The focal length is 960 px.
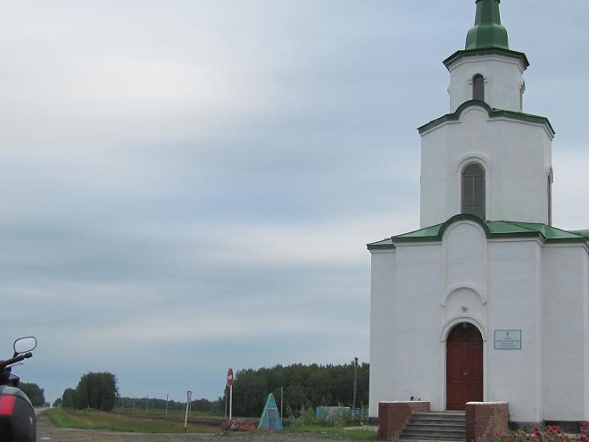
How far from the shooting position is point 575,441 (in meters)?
10.6

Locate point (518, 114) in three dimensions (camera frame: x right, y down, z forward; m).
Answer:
(6.72, -3.19, 28.59)

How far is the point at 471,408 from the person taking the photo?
22.9m

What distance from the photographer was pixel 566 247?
2681cm

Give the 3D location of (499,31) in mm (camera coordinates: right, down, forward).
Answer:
(6469, -5966, 30150)

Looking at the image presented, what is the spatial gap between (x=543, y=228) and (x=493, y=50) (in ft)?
19.6

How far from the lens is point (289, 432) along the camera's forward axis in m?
28.1

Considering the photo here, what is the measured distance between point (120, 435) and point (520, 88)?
16.0m

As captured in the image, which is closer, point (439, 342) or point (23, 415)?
point (23, 415)

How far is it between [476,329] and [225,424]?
9.30 metres

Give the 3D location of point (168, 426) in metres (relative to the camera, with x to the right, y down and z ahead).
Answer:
(-4.68, 7.63, 35.53)

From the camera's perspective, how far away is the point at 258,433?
2711cm

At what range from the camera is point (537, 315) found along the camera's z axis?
84.4 ft

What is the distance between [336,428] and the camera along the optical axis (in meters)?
29.6

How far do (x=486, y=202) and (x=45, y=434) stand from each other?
14166 mm

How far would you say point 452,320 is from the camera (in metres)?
26.3

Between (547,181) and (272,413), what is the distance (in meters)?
13.8

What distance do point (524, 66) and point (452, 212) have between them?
219 inches

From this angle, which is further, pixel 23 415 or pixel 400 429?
pixel 400 429

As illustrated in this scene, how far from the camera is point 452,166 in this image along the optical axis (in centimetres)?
2877
